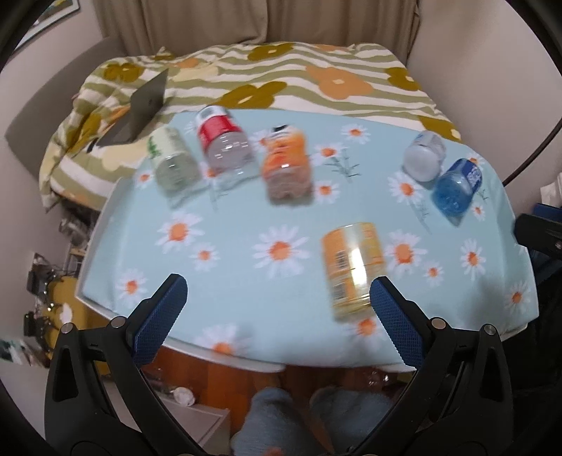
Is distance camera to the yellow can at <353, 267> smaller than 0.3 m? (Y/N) Y
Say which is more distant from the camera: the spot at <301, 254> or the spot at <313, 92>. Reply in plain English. Comparing how far the spot at <301, 254> and the spot at <313, 92> are from the camera, the farther is the spot at <313, 92>.
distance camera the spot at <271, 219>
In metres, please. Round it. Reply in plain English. From the viewpoint of this photo, the spot at <271, 219> is 0.26 m away.
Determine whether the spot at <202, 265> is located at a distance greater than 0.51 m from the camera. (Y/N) N
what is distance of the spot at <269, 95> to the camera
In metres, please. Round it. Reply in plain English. The spot at <269, 95> has a depth from the camera of 0.67 m.
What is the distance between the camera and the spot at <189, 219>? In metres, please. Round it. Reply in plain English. Seen from the camera, the spot at <189, 219> lies at a depth of 0.27 m.
